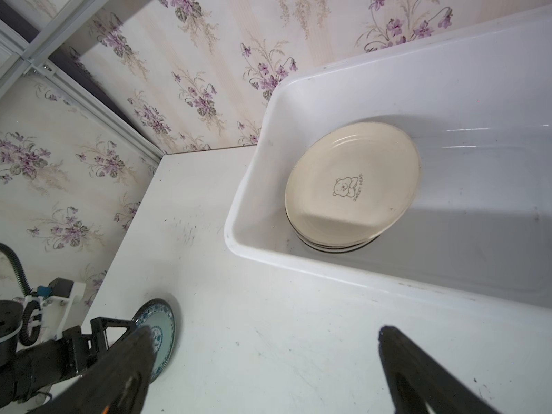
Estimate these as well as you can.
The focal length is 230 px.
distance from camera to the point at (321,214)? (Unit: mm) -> About 372 millimetres.
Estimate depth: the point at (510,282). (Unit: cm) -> Maybe 29.2 centimetres.
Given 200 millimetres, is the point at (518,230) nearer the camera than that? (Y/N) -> N
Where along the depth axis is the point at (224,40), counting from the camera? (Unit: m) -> The point at (224,40) sits about 0.447 metres away.
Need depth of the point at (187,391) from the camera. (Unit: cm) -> 40.2 centimetres from the camera.
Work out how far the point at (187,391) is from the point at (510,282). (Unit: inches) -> That's roughly 19.7 inches.
